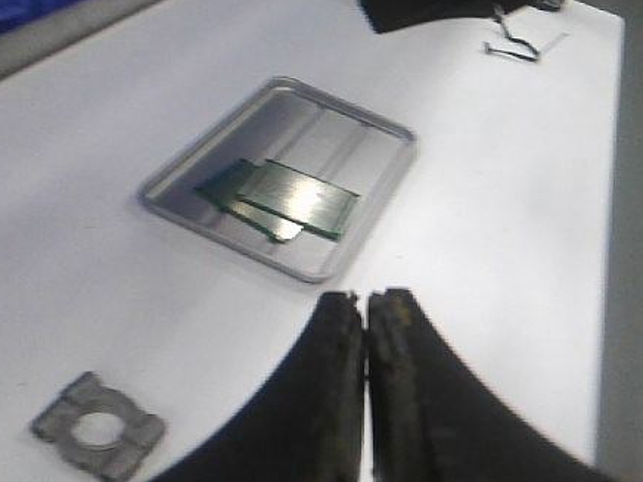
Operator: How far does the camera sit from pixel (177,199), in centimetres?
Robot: The depth is 51.5 cm.
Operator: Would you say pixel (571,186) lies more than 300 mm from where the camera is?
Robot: Yes
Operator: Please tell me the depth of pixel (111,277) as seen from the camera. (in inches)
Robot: The depth is 17.8 in.
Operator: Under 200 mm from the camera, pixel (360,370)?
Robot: Yes
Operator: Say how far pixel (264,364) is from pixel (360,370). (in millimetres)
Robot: About 318 mm.
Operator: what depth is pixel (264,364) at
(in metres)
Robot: Close to 0.427 m.
